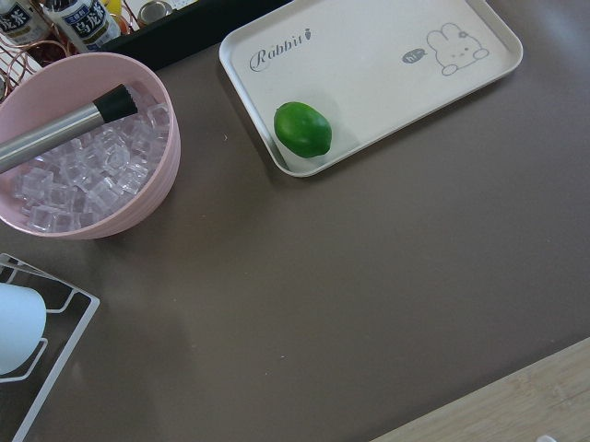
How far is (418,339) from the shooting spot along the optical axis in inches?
16.03

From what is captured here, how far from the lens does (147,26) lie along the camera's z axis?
514 mm

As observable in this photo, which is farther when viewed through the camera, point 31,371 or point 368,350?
point 31,371

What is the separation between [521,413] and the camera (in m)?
0.364

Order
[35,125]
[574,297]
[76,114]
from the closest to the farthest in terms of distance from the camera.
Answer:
[574,297]
[76,114]
[35,125]

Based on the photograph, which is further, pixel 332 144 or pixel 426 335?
pixel 332 144

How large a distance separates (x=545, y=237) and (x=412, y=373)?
18.8 centimetres

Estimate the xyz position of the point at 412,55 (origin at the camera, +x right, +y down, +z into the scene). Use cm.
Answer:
(13.8, -19.9, 50.7)

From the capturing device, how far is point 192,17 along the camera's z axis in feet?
1.700

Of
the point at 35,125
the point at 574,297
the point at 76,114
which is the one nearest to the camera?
the point at 574,297

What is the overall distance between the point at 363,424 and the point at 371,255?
0.520 ft

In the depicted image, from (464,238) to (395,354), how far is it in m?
0.134

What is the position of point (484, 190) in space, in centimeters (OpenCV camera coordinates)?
(19.6, -3.5, 44.5)

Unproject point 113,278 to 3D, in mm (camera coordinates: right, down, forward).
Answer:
(-198, 60, 467)

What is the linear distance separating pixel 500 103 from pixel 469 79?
0.144 ft

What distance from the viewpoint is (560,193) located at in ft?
1.423

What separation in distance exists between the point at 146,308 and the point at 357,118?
1.024 ft

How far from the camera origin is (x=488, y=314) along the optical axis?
0.406 meters

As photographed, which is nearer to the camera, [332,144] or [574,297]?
[574,297]

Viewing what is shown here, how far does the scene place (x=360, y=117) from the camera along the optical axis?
48.9cm

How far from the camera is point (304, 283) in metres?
0.439

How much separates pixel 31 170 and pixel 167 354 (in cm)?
23.2

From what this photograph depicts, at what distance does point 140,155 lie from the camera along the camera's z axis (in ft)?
1.419
